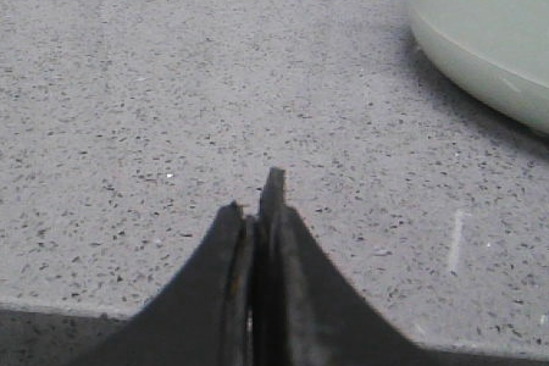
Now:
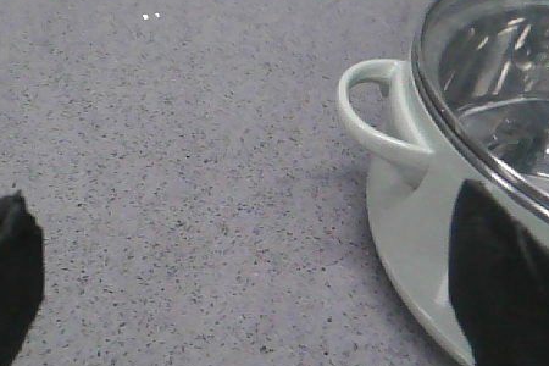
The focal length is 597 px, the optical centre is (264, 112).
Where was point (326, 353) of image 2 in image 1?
[369, 123]
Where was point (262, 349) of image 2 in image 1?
[300, 116]
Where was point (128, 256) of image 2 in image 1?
[155, 54]
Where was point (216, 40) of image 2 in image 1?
out of view
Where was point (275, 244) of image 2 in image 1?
[309, 58]
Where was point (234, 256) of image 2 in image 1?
[267, 62]
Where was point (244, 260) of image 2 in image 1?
[277, 65]
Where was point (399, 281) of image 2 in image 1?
[450, 40]
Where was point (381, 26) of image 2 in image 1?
out of view
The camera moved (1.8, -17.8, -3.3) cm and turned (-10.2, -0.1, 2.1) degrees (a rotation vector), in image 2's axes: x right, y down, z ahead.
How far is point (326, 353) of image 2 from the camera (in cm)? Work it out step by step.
Same point in image 1: (369, 123)
Lens distortion: small
Without the rotation = (369, 123) rotated by (10.2, 0.1, -2.1) degrees = (370, 12)
Disparity in y = 12 − 353 = -341 px
Pixels from centre = 12 − 112 = -100 px
Depth = (focal length × move down − pixels from centre × move ahead) ÷ disparity = (597 × (-17.8) − (-100) × (-3.3)) ÷ (-341) = (-10626.6 − 330) ÷ (-341) = -10956.6 ÷ (-341) = 32.1 cm
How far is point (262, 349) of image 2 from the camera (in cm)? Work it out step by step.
Same point in image 1: (300, 116)
Lens distortion: small
Without the rotation = (300, 116) rotated by (10.2, 0.1, -2.1) degrees = (300, 7)
Disparity in y = 7 − 349 = -342 px
Pixels from centre = 7 − 112 = -105 px
Depth = (focal length × move down − pixels from centre × move ahead) ÷ disparity = (597 × (-17.8) − (-105) × (-3.3)) ÷ (-342) = (-10626.6 − 346.5) ÷ (-342) = -10973.1 ÷ (-342) = 32.1 cm
